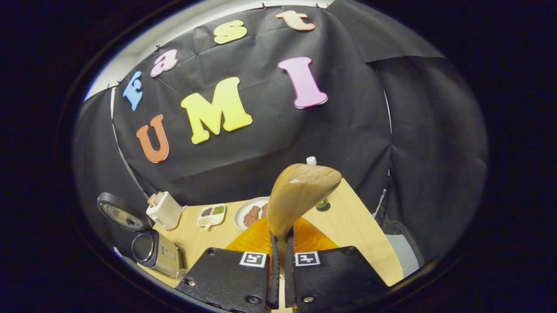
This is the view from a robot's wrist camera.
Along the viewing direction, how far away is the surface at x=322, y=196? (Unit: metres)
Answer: Maybe 0.074 metres.
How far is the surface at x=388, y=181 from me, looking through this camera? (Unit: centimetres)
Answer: Roughly 70.4 centimetres.
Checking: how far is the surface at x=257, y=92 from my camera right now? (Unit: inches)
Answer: I'd say 22.5 inches.
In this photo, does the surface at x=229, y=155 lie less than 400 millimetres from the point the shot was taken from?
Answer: no
